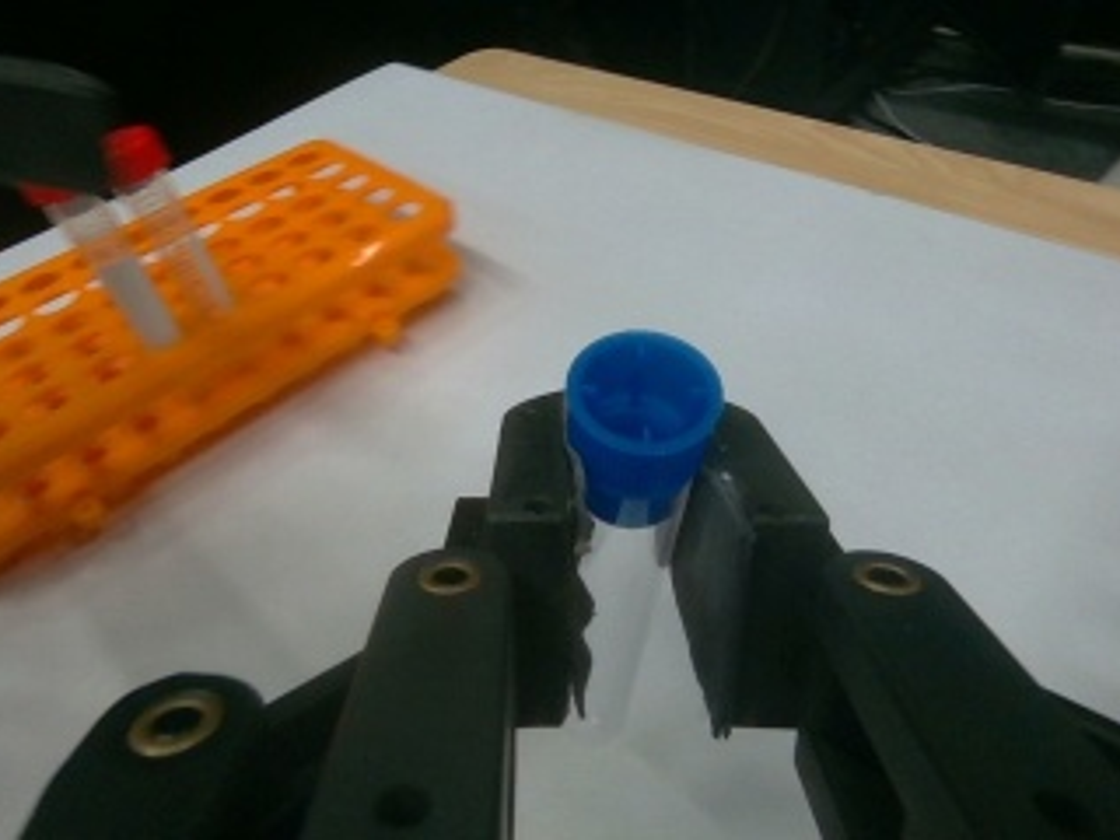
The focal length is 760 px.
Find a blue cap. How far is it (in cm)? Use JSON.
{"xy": [645, 393], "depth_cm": 8.0}
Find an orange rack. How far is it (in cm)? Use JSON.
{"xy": [12, 414], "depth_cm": 26.9}
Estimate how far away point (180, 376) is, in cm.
28.1
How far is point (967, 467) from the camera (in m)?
0.259
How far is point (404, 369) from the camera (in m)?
0.333
